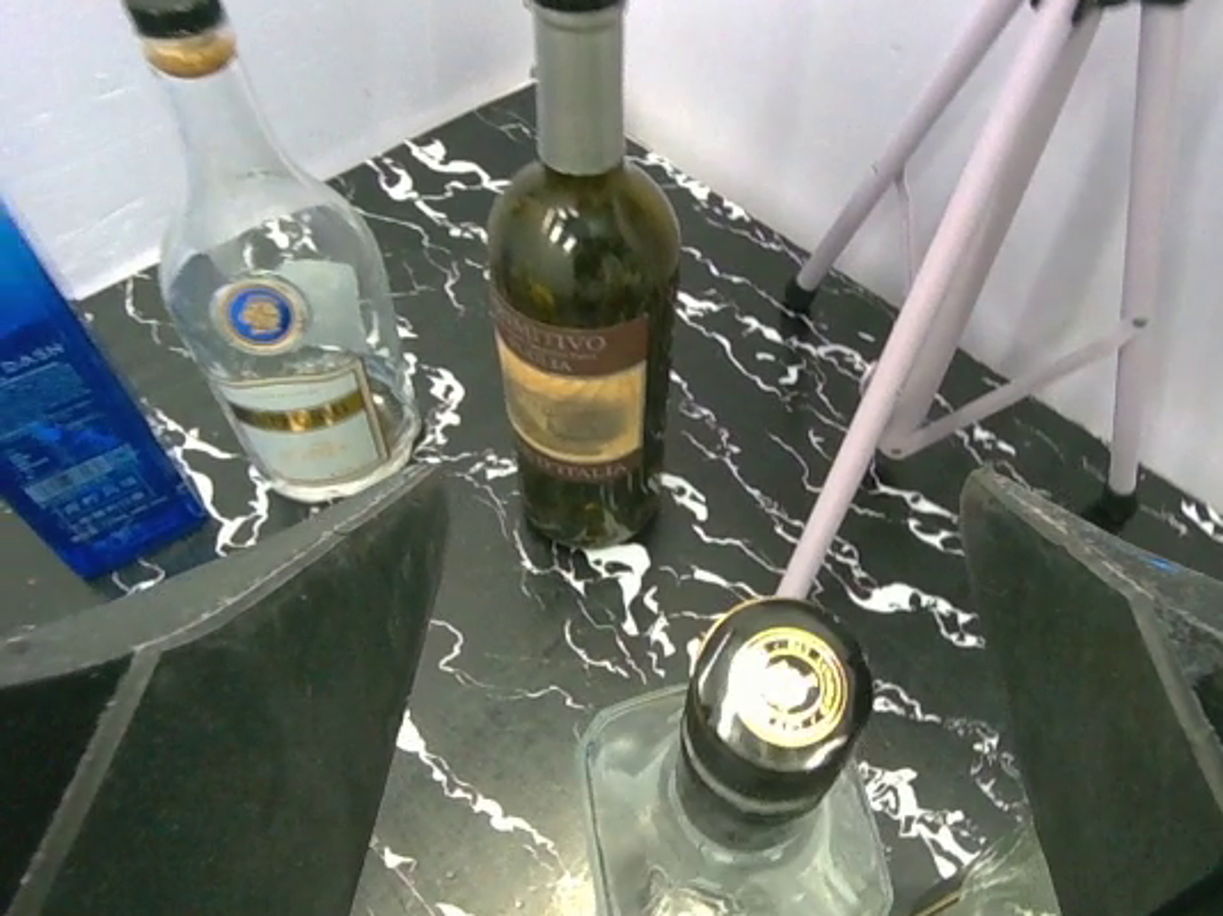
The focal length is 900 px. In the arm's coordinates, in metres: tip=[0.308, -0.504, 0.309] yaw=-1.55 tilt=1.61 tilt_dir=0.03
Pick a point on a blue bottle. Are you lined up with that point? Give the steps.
Blue bottle: at (88, 477)
Where the gripper would land if it went straight down: (631, 900)
Offset right in the picture ≈ -0.248 m
Offset up in the picture ≈ 0.139 m
Picture right, in the arm's axes = (cos(yaw), sin(yaw)) = (cos(-1.55), sin(-1.55)) = (0.021, -1.000)
Picture up, in the arm's axes = (-sin(yaw), cos(yaw)) = (1.000, 0.021)
Move = offset right × picture right + offset up × picture up = -0.248 × (0.021, -1.000) + 0.139 × (1.000, 0.021) = (0.134, 0.251) m
New position = tip + move = (0.308, -0.504) + (0.134, 0.251) = (0.442, -0.253) m
Length of the move = √(0.134² + 0.251²) = 0.285 m
Lined up (within 0.02 m)? 0.285 ≥ 0.02, so no
